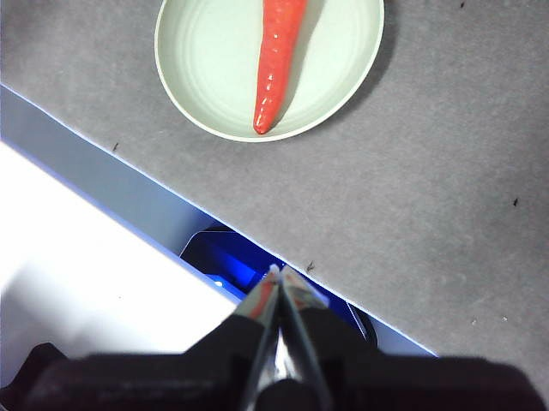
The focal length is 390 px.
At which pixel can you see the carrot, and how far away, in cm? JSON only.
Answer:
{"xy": [274, 60], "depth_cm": 32.3}

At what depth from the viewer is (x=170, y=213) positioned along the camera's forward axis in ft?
3.786

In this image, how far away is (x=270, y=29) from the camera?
0.322 metres

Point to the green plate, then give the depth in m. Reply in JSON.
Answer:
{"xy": [207, 60], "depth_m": 0.366}

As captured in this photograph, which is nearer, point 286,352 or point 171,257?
point 286,352

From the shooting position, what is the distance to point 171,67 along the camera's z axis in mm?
371

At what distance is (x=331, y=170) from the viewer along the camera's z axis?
32.9cm

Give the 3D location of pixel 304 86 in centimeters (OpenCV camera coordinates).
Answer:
(2.1, -10.4, 34.1)

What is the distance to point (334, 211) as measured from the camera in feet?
1.065

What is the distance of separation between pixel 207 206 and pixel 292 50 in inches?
6.12

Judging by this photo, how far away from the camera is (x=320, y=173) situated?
1.087ft

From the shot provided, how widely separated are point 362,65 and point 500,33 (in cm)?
11.2

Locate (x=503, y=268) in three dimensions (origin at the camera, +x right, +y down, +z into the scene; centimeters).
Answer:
(16.6, 4.8, 29.0)

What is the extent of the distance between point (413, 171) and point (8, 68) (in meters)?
0.438

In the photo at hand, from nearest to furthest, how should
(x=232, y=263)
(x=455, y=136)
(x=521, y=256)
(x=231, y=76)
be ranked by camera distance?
(x=521, y=256)
(x=455, y=136)
(x=231, y=76)
(x=232, y=263)

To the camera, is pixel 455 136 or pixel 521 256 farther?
pixel 455 136

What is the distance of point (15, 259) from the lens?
39.4cm

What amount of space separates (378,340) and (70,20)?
895 mm

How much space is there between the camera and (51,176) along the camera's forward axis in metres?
0.402
